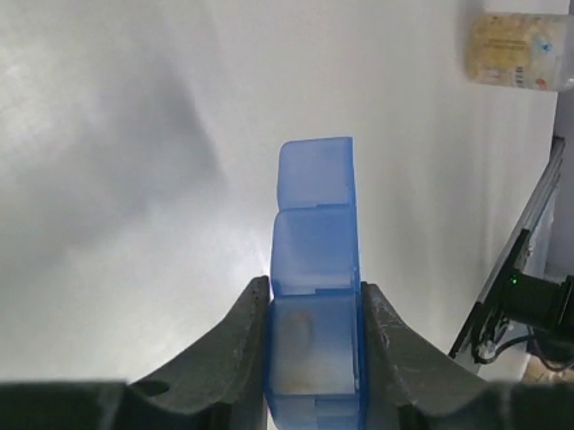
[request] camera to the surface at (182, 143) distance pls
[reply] 17.4 cm.
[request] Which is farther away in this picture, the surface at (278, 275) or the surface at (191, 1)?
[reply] The surface at (191, 1).
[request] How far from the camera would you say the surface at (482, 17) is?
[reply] 36.1 cm.
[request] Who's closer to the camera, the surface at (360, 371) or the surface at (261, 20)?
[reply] The surface at (360, 371).
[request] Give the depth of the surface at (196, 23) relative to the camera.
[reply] 16.7 cm.
